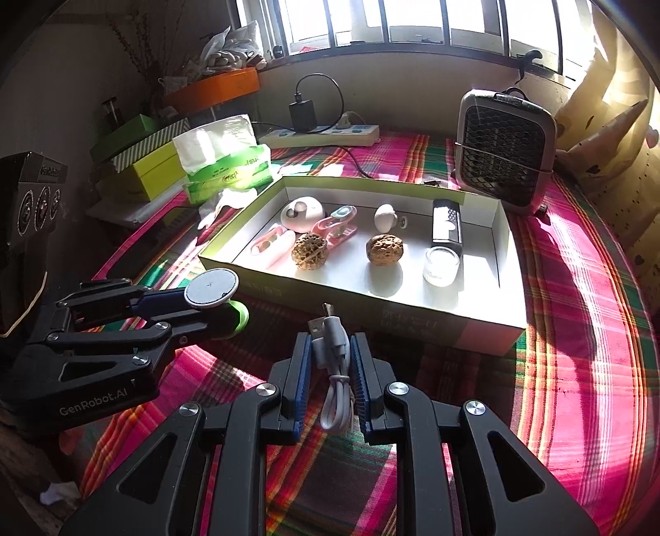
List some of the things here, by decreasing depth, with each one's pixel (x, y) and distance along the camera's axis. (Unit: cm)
orange box: [203, 94], 44.3 cm
white power strip: [354, 135], 41.4 cm
pink plastic clip: [335, 228], 21.9 cm
pink plastic clip: [266, 249], 21.2 cm
gray electric heater: [505, 143], 18.9 cm
shallow cardboard box: [483, 311], 15.9 cm

